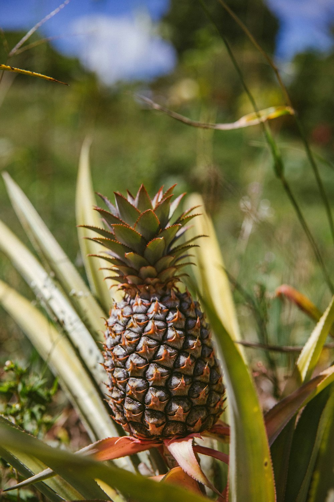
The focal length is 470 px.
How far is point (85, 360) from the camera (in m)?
0.54
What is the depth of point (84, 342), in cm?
55.9
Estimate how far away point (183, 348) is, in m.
0.42
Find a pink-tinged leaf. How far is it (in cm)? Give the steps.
Position in the image: (101, 453)
Edges: (13, 487), (159, 442)
Apparent size = √((159 − 13)² + (487 − 442)²) = 153 px
True size ≈ 13.5 cm
Depth = focal length × true size / apparent size = 470 × 13.5 / 153 = 41.5 cm
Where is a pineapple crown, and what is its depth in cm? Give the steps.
Position in the image: (145, 241)
Edges: (141, 185), (154, 294)
Apparent size = √((154 − 141)² + (294 − 185)²) = 110 px
True size ≈ 10.4 cm
Depth = focal length × true size / apparent size = 470 × 10.4 / 110 = 44.4 cm
